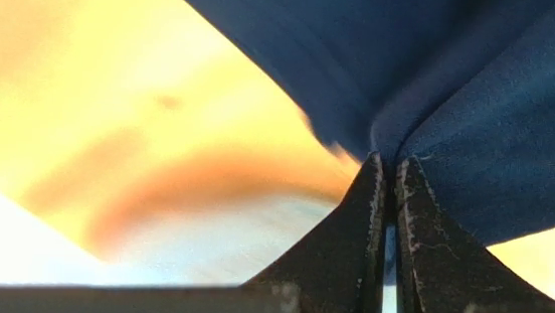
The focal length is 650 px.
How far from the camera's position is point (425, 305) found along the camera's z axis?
70 mm

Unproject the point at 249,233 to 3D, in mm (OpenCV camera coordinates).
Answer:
(-11, 36, 322)

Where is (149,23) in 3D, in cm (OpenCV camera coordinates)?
(-4.8, -5.2, 25.9)

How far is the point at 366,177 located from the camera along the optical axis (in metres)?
0.13

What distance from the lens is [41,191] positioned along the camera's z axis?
1.115 ft

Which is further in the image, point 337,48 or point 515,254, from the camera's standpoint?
point 515,254

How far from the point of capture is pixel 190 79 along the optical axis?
272 mm

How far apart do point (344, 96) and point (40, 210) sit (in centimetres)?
17.5

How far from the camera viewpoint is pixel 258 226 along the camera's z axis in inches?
12.52

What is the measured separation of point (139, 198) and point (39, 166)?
0.05m

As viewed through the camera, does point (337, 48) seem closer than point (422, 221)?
No

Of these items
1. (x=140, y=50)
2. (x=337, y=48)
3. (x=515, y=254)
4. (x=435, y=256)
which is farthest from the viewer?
(x=515, y=254)

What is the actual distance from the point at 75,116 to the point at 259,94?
8.5 cm

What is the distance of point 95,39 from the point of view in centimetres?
27.1

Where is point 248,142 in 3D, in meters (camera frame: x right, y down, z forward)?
(-0.011, -0.007, 0.288)

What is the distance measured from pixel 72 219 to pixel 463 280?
0.972 feet

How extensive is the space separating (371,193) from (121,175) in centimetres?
22.2

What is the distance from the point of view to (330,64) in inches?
9.86

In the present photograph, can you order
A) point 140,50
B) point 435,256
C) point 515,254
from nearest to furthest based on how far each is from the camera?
point 435,256, point 140,50, point 515,254

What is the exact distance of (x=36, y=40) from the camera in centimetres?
27.8

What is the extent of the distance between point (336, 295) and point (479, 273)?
0.065ft

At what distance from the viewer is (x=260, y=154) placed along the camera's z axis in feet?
0.96
